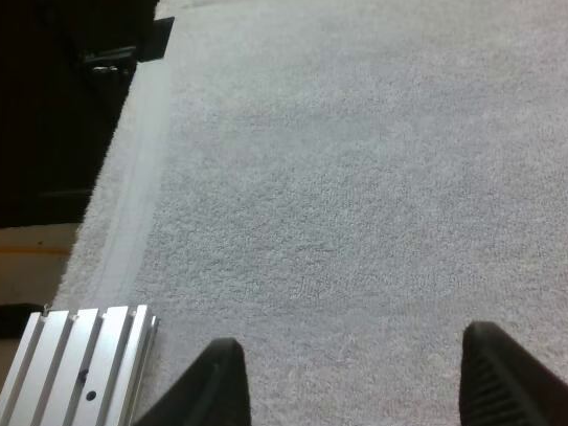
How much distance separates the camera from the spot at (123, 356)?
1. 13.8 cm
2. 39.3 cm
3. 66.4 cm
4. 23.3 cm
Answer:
2
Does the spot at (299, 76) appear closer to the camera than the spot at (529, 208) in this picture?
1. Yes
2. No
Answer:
2
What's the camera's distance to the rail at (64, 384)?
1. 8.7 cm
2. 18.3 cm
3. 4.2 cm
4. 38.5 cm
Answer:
4
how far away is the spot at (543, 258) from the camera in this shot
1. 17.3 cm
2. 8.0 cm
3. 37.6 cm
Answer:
3
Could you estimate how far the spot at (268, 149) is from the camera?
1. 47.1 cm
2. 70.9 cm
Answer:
1
